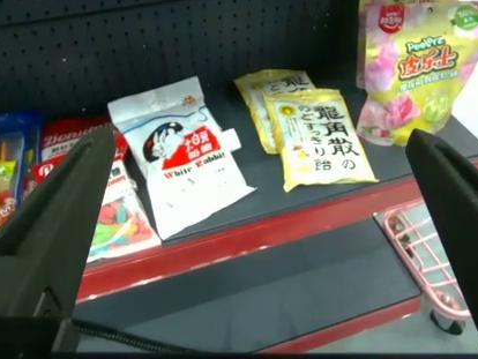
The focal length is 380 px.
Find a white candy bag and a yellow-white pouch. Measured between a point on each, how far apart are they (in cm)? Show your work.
White candy bag: at (178, 140), depth ≈ 52.6 cm
Yellow-white pouch: at (319, 144), depth ≈ 54.7 cm
Offset in the image plane ≈ 20.1 cm
Depth offset = 54.7 − 52.6 = 2.1 cm
Total distance = √(offset in the image plane² + depth offset²) = √(20.1² + 2.1²) = 20.2 cm
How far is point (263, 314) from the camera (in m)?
0.800
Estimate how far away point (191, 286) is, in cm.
83.1
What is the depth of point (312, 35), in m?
0.670
